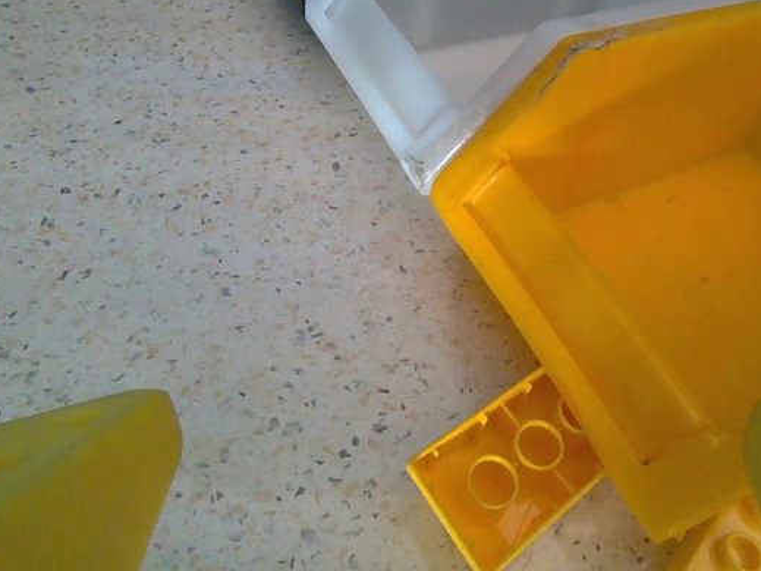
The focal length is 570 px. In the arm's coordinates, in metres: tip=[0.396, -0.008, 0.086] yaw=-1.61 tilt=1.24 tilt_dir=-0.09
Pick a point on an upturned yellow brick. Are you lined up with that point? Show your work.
Upturned yellow brick: at (518, 461)
Going straight down, the gripper lands at: (425, 526)
Gap right in the image: about 0.023 m
Gap up in the image: about 0.017 m
Image right, in the arm's axes = (cos(yaw), sin(yaw)) = (cos(-1.61), sin(-1.61)) = (-0.039, -0.999)
Image up, in the arm's axes = (-sin(yaw), cos(yaw)) = (0.999, -0.039)
Move = gap right * image right + gap up * image up = 0.023 * (-0.039, -0.999) + 0.017 * (0.999, -0.039) = (0.016, -0.024) m
New position = tip + move = (0.396, -0.008) + (0.016, -0.024) = (0.412, -0.032) m
Length of the move = sqrt(0.016^2 + (-0.024)^2) = 0.029 m
Lined up (within 0.02 m)? 0.029 >= 0.02, so no
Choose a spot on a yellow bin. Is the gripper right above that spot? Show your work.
Yellow bin: at (569, 292)
Going straight down, the gripper lands at: (425, 526)
Gap right in the image: about 0.036 m
Gap up in the image: about 0.055 m
Image right, in the arm's axes = (cos(yaw), sin(yaw)) = (cos(-1.61), sin(-1.61)) = (-0.039, -0.999)
Image up, in the arm's axes = (-sin(yaw), cos(yaw)) = (0.999, -0.039)
Move = gap right * image right + gap up * image up = 0.036 * (-0.039, -0.999) + 0.055 * (0.999, -0.039) = (0.054, -0.038) m
New position = tip + move = (0.396, -0.008) + (0.054, -0.038) = (0.450, -0.046) m
Length of the move = sqrt(0.054^2 + (-0.038)^2) = 0.066 m
Lined up (within 0.02 m)? 0.066 >= 0.02, so no
